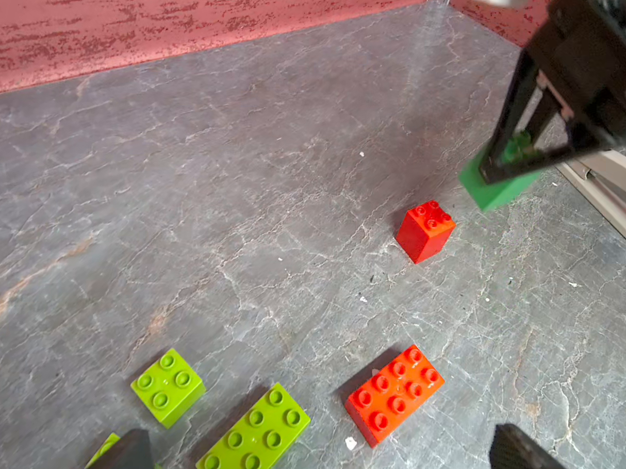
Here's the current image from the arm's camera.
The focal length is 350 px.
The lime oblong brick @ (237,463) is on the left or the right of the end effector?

left

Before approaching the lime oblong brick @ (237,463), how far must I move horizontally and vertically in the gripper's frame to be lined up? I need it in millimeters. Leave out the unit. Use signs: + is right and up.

-49, -108

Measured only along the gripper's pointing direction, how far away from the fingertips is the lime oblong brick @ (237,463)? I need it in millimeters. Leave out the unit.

65

